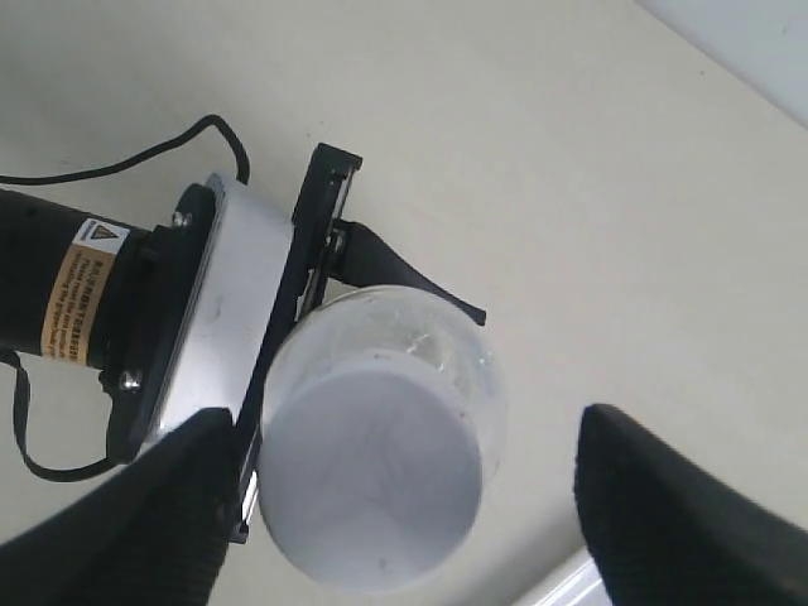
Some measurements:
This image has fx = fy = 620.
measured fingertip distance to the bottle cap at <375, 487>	16 millimetres
